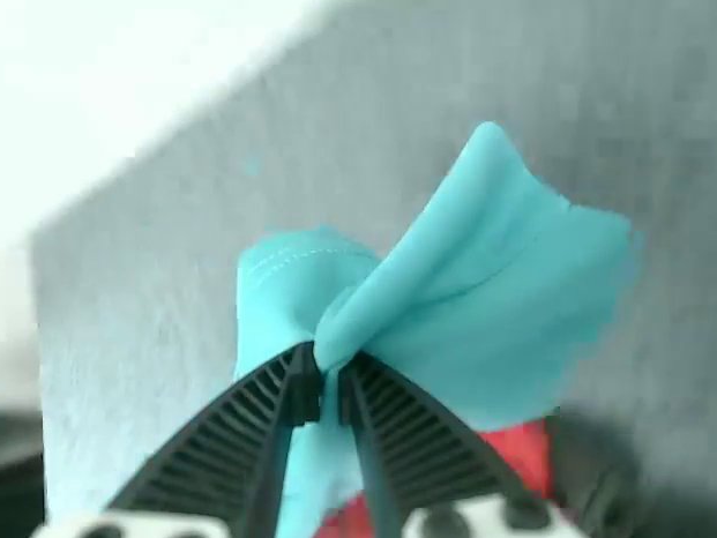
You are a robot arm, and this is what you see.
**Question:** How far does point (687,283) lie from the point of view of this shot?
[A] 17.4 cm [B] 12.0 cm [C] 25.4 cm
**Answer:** [C] 25.4 cm

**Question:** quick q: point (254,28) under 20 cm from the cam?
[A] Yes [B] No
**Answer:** [B] No

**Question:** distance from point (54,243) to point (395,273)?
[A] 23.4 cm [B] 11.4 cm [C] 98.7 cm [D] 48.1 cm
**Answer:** [D] 48.1 cm

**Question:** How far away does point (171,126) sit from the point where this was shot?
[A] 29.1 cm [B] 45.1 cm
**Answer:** [B] 45.1 cm

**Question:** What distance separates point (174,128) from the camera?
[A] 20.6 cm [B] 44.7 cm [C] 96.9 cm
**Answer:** [B] 44.7 cm

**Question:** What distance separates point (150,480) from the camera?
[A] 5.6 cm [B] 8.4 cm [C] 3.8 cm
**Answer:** [B] 8.4 cm

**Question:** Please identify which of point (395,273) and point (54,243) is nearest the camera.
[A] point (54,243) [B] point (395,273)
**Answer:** [B] point (395,273)

